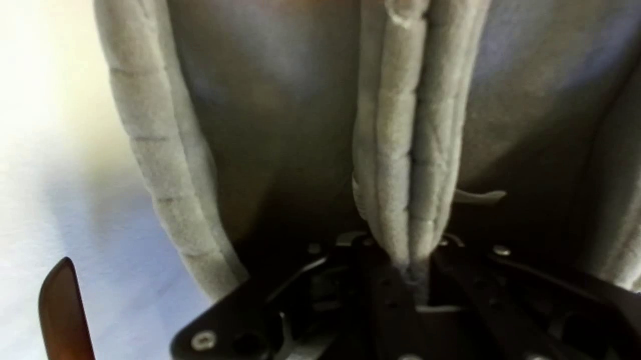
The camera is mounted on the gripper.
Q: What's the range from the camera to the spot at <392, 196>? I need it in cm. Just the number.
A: 11.2
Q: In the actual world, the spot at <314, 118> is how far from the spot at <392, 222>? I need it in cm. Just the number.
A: 4.7
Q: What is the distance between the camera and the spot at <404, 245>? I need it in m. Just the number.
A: 0.118
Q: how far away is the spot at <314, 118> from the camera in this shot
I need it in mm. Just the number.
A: 133
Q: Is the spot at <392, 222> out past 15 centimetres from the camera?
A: no
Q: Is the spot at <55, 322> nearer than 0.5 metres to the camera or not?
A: yes
